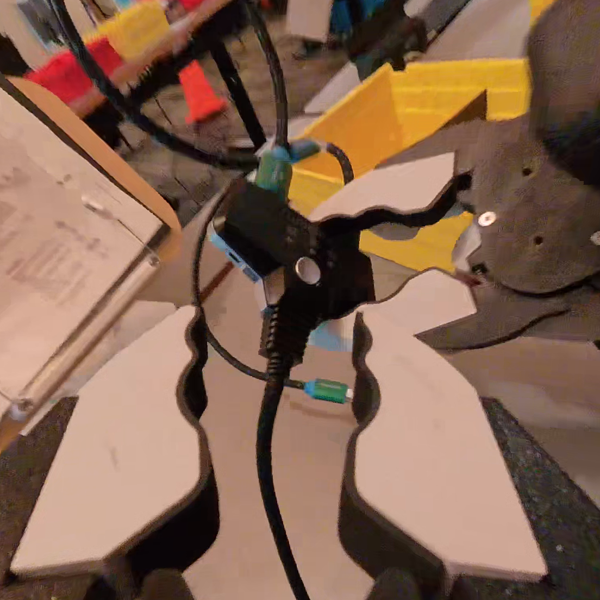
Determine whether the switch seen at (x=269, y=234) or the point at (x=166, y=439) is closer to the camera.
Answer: The point at (x=166, y=439).
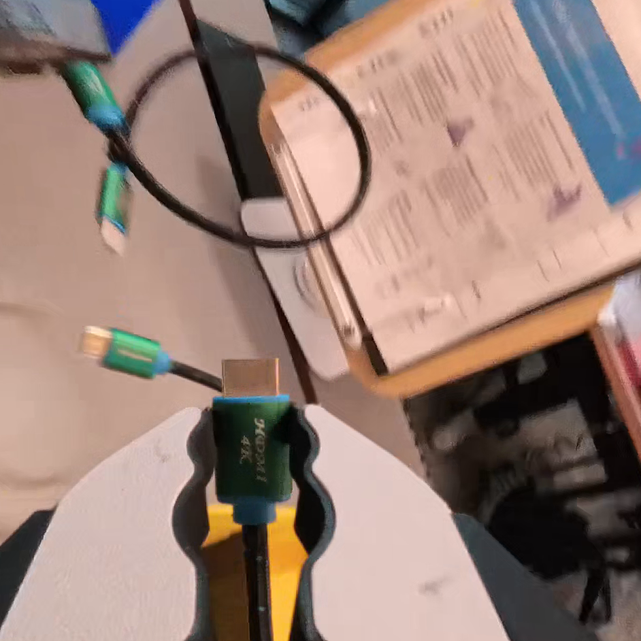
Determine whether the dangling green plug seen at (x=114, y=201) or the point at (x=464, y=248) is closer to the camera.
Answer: The dangling green plug seen at (x=114, y=201).
